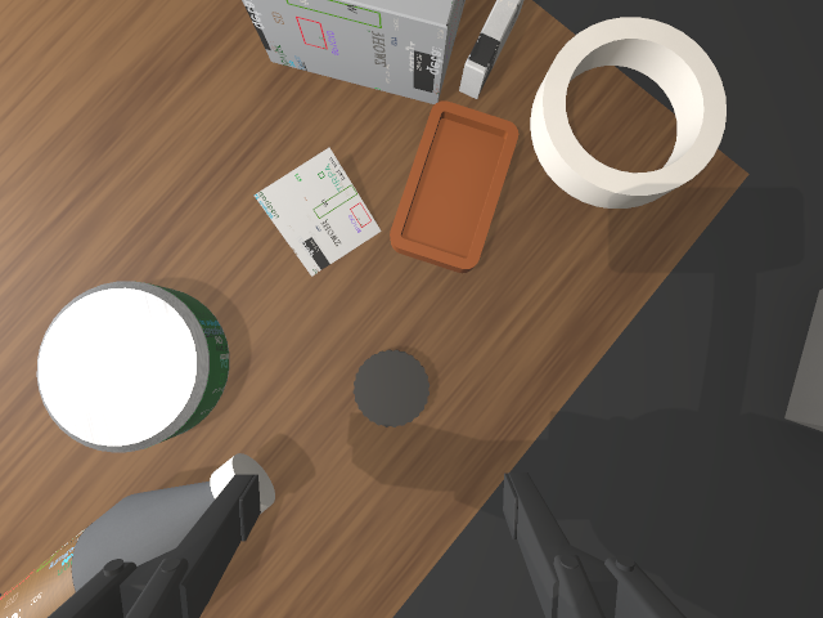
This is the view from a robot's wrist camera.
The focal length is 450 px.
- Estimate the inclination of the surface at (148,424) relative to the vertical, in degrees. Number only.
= 90
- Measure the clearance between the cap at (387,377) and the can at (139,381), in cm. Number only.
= 7
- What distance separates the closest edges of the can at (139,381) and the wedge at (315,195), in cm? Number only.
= 6
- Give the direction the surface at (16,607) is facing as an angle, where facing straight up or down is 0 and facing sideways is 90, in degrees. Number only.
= 44
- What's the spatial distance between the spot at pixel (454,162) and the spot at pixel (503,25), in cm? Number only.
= 8
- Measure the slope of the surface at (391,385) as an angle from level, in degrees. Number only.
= 0
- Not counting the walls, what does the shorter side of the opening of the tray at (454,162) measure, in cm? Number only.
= 4
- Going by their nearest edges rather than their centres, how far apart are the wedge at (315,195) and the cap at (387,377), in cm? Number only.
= 6
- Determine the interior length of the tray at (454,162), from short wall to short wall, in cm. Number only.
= 8
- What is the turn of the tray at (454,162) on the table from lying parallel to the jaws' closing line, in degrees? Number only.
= 72
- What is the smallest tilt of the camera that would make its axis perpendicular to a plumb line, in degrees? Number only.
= 86
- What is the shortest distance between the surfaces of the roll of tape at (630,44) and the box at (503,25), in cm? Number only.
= 3
